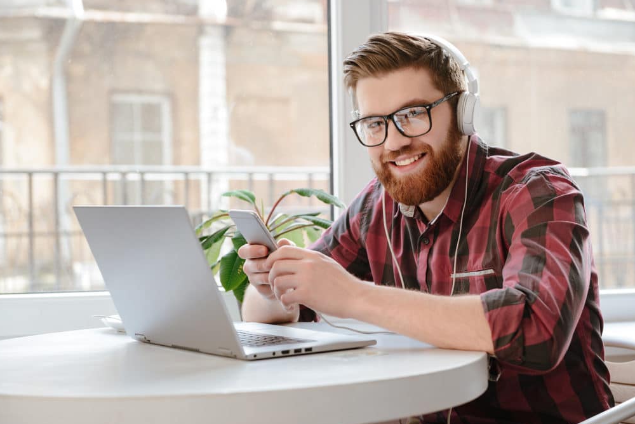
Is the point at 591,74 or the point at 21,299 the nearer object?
the point at 21,299

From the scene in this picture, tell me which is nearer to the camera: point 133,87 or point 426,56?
point 426,56

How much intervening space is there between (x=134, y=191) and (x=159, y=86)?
15.1 inches

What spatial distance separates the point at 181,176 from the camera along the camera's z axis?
2.60 metres

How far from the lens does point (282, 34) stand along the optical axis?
8.38 feet

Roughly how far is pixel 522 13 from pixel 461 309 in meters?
1.98

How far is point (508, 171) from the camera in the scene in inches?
54.8

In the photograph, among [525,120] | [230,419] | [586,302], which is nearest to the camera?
[230,419]

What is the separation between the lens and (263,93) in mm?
2588

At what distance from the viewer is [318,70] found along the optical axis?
2.53 meters

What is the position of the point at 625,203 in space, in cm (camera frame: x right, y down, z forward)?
(126, -3, 291)

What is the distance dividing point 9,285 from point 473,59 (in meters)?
1.85

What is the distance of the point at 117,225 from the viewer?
1070 millimetres

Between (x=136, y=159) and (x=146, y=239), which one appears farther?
(x=136, y=159)

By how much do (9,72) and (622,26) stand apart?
228cm

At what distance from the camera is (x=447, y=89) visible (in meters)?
1.46

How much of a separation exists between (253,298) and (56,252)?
132 centimetres

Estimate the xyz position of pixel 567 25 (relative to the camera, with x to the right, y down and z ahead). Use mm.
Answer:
(962, -719, 2748)

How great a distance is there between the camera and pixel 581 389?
1.29 meters

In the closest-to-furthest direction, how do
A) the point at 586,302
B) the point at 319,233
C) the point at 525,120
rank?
the point at 586,302, the point at 319,233, the point at 525,120

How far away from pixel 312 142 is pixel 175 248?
1623 mm

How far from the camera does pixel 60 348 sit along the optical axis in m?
1.19

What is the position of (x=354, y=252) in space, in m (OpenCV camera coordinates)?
(0.09, 0.10, 1.70)
